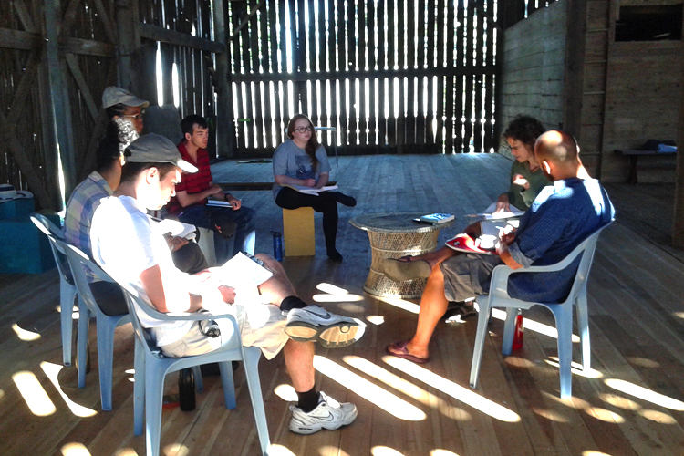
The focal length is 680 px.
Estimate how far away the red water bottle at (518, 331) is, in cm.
345.1
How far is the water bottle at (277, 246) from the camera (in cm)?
543.8
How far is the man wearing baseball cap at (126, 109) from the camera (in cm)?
426.2
